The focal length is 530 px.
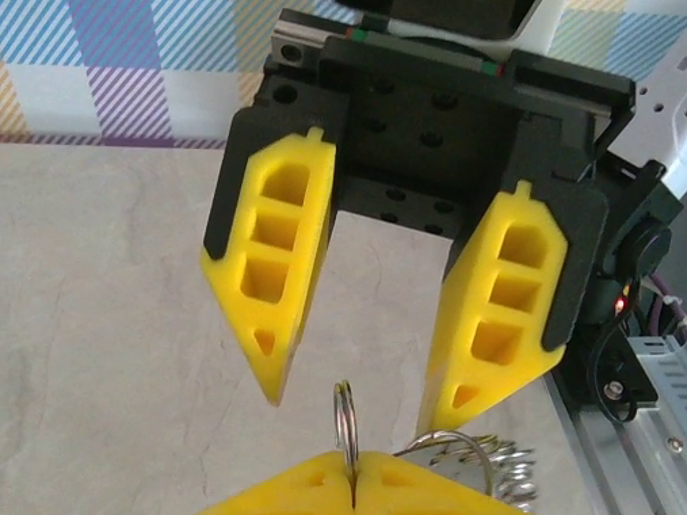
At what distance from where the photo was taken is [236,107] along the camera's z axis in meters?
0.664

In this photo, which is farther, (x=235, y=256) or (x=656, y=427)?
(x=656, y=427)

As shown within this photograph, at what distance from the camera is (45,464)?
0.328m

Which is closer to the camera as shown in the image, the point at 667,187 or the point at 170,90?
the point at 667,187

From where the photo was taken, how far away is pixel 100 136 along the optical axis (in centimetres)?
68.1

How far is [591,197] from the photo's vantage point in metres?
0.125

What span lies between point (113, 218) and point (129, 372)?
0.199 metres

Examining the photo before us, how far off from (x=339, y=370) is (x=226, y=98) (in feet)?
1.324

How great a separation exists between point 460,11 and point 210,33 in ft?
1.842

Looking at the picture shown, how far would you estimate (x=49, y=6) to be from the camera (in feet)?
1.919

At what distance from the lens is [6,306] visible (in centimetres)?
42.8

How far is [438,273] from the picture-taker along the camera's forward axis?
0.489 metres

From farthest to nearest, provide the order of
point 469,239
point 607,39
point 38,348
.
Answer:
point 607,39
point 38,348
point 469,239

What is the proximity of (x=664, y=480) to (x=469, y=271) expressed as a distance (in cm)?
31.5

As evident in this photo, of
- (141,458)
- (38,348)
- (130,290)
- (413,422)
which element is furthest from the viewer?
(130,290)

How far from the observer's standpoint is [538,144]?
128mm

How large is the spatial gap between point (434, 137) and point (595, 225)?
4.9cm

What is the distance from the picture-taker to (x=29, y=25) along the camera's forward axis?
1.955 ft

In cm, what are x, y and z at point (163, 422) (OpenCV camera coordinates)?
(-12.2, 11.2, 35.6)

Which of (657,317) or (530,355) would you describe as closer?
(530,355)

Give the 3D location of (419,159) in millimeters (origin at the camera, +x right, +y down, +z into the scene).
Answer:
(22, -28, 156)

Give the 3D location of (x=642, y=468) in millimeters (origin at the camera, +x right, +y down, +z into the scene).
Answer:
(202, 142, 348)

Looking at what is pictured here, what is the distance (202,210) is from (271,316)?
44.6cm
